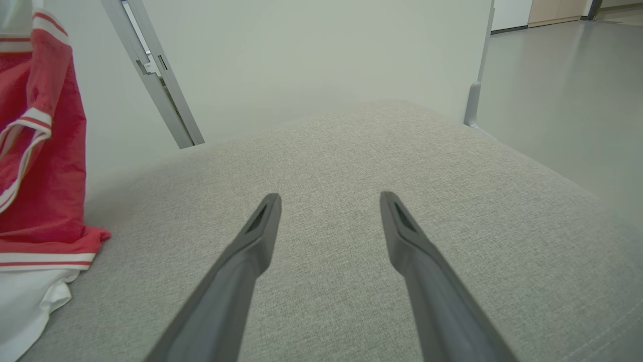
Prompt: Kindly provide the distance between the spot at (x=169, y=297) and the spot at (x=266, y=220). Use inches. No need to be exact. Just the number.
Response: 7

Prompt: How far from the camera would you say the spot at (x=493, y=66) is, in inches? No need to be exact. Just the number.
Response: 96

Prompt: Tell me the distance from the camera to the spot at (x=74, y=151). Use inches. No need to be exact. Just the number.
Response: 10

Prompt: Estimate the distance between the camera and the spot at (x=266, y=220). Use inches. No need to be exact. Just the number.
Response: 4

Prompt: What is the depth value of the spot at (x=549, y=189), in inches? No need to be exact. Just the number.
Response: 10

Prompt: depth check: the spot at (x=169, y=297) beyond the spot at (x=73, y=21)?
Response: nope

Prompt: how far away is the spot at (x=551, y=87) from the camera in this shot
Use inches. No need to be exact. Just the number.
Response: 72

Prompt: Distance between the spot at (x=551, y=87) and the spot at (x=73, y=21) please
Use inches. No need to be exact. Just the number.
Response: 107

